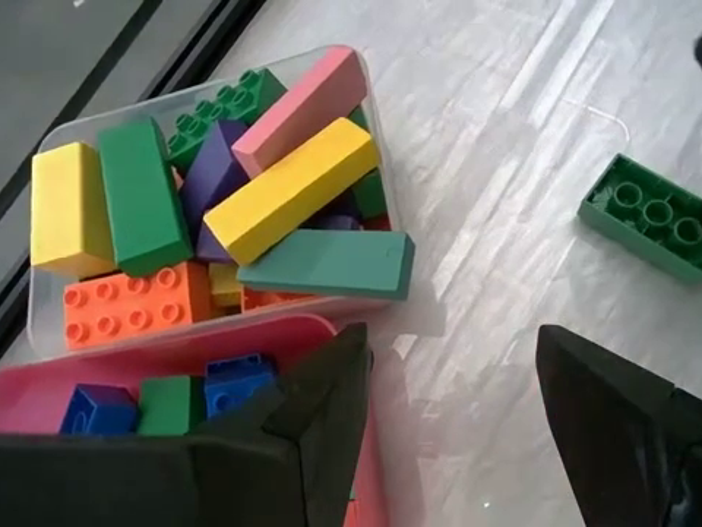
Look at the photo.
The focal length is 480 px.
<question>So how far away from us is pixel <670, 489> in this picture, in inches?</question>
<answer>The camera is 2 in from pixel <670, 489>.</answer>
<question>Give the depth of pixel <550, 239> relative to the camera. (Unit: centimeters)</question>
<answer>Estimated at 25 cm.</answer>
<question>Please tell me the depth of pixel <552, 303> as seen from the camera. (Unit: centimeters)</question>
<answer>I'd estimate 24 cm.</answer>
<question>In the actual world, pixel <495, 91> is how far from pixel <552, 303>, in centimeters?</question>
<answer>Roughly 13 cm in a straight line.</answer>
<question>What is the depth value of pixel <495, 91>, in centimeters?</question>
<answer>Its depth is about 28 cm.</answer>
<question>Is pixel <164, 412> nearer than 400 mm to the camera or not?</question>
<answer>Yes.</answer>
